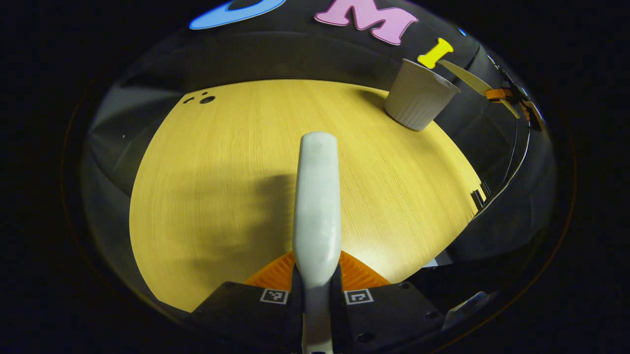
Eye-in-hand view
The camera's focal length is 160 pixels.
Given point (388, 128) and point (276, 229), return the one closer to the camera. It's point (276, 229).
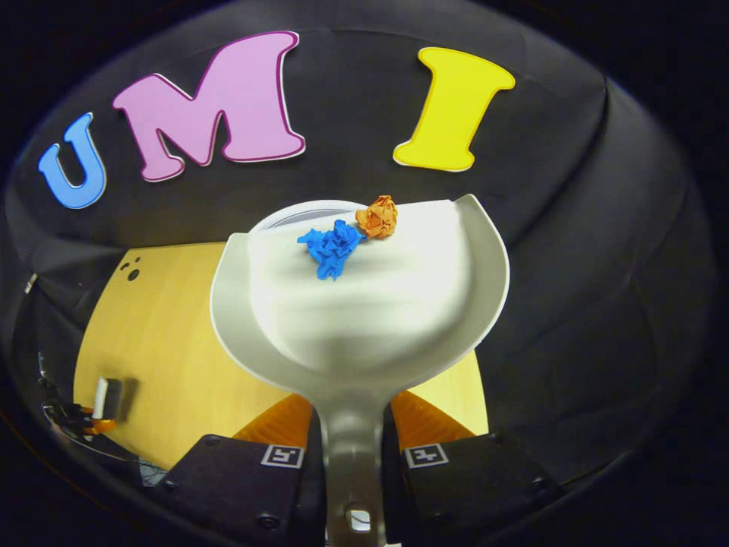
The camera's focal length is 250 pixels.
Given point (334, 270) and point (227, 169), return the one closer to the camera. It's point (334, 270).
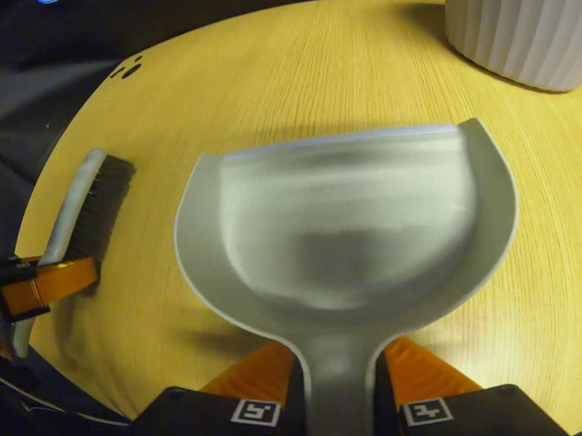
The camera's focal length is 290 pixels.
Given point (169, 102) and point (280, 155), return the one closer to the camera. It's point (280, 155).
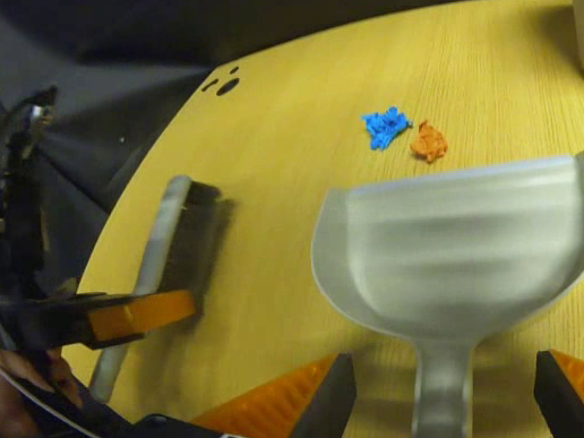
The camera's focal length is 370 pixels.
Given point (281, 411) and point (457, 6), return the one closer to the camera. It's point (281, 411).
